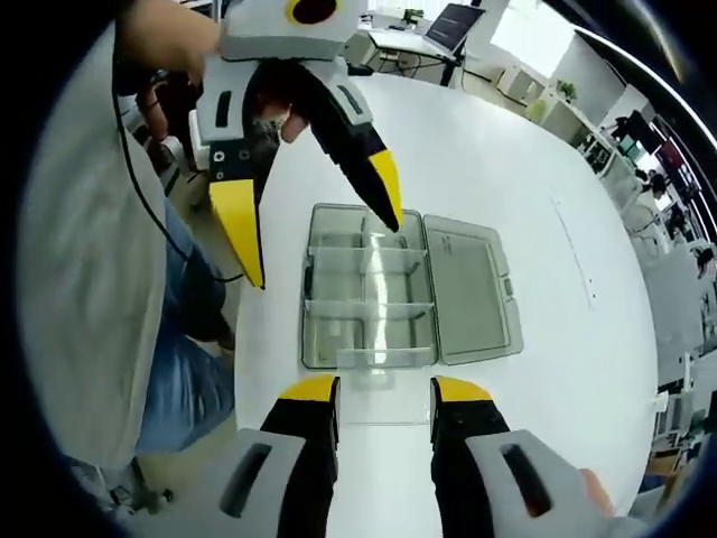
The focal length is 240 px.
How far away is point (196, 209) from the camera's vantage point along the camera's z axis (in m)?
1.016

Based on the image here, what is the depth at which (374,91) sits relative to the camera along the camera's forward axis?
469 millimetres

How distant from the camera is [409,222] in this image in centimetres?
26.3

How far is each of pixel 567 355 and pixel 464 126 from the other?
53.7 centimetres

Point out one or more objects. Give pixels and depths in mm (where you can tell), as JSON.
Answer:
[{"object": "clear plastic compartment box", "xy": [370, 293]}, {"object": "white round worktop", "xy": [538, 168], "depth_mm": 472}]

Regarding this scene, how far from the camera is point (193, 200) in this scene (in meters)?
1.031

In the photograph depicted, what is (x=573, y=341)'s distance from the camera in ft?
0.917

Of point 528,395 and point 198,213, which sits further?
point 198,213

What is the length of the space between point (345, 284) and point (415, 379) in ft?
0.412

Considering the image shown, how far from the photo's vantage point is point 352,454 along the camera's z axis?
182 millimetres

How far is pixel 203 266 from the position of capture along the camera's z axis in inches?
14.05

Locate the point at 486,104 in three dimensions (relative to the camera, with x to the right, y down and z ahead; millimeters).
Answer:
(380, -583, 598)

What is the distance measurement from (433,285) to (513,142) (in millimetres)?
564

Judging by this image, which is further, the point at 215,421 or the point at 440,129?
the point at 440,129

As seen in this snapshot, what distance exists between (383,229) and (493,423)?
248 millimetres

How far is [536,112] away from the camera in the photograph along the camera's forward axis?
244.5 cm

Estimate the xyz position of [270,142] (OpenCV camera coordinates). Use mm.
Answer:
(-372, -457, 677)

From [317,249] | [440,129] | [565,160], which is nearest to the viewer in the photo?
[317,249]
